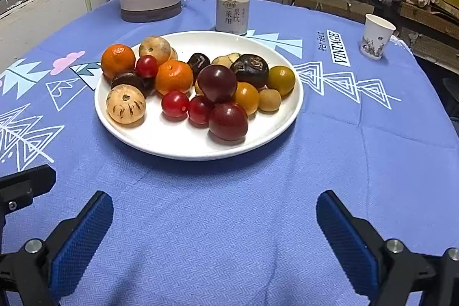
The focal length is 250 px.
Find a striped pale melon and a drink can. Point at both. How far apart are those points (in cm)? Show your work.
Striped pale melon: at (125, 105), depth ~ 25.4 cm
Drink can: at (232, 11), depth ~ 43.5 cm
Offset in the image plane ~ 23.0 cm
Depth offset = 43.5 - 25.4 = 18.1 cm
Distance = sqrt(offset in the image plane**2 + depth offset**2) = sqrt(23.0**2 + 18.1**2) = 29.3 cm
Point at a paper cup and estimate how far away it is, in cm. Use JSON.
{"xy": [377, 36], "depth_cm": 41.0}
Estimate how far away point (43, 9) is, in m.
1.092
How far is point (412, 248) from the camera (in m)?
0.164
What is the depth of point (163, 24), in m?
0.509
